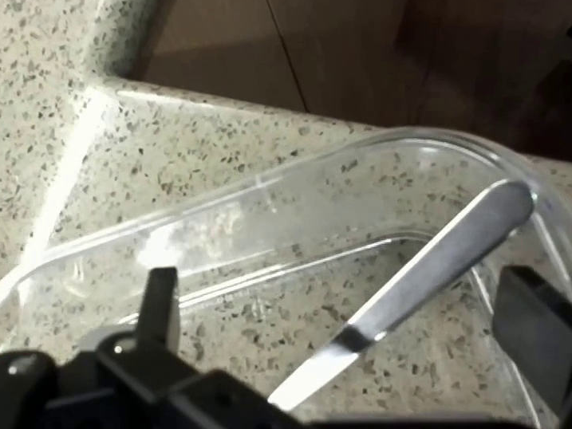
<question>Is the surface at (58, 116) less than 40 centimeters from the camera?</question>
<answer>Yes.</answer>
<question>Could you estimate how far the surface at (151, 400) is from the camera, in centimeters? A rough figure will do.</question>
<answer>9 centimeters.</answer>
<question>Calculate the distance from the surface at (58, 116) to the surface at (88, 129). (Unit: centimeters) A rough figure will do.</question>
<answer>2 centimeters.</answer>
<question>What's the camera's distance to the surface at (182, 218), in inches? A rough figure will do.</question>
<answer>10 inches.</answer>
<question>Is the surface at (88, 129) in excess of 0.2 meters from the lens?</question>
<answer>Yes.</answer>
